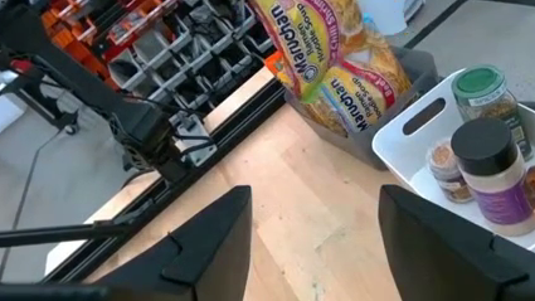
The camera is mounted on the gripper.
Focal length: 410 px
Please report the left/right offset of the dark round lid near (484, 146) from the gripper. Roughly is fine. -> Right 148 millimetres
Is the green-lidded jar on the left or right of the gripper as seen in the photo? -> Right
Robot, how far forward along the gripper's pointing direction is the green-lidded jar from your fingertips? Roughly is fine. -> 247 millimetres
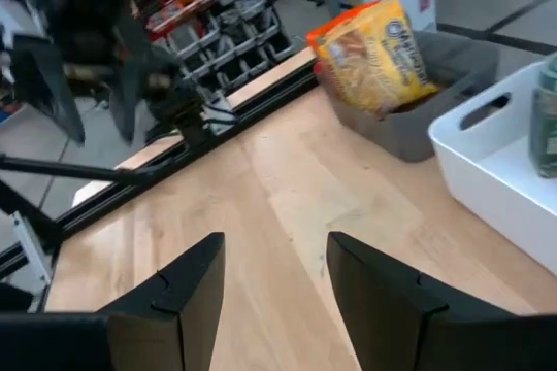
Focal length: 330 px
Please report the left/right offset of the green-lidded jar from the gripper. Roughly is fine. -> Right 236 millimetres
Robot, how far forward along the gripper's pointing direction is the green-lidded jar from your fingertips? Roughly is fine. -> 177 millimetres
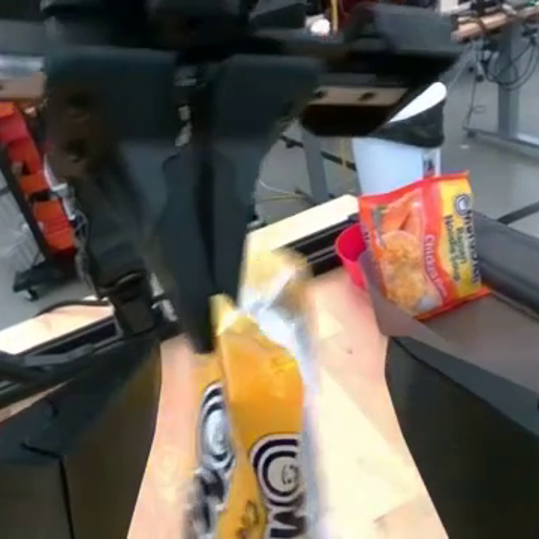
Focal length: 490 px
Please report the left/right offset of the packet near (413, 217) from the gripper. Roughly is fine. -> Right 167 millimetres
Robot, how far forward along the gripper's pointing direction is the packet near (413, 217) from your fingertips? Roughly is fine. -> 352 millimetres
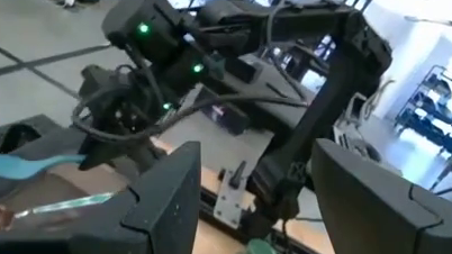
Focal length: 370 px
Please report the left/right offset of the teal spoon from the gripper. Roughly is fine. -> Left 263 millimetres
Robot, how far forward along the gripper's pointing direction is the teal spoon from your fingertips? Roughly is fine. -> 276 millimetres
